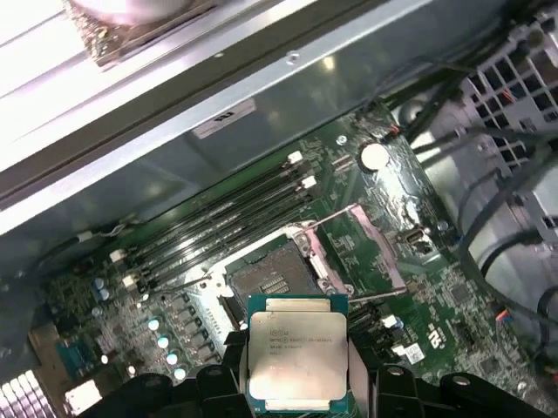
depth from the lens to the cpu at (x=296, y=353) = 0.148m
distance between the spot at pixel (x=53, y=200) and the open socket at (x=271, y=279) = 0.169m
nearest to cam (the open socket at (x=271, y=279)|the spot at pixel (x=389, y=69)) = the spot at pixel (x=389, y=69)
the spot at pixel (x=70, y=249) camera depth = 0.232m
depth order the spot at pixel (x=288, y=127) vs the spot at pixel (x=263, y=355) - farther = the spot at pixel (x=288, y=127)
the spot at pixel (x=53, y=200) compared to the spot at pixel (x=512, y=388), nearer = the spot at pixel (x=53, y=200)
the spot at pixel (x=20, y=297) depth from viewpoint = 0.213m
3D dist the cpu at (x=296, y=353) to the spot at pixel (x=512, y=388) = 0.217m
